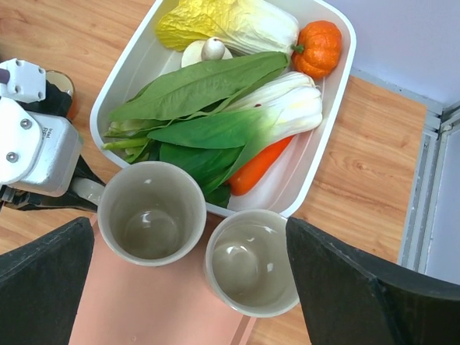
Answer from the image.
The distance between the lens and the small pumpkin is 46 cm.
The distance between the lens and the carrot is 43 cm.
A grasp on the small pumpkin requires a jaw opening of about 6 cm.
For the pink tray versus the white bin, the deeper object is the white bin.
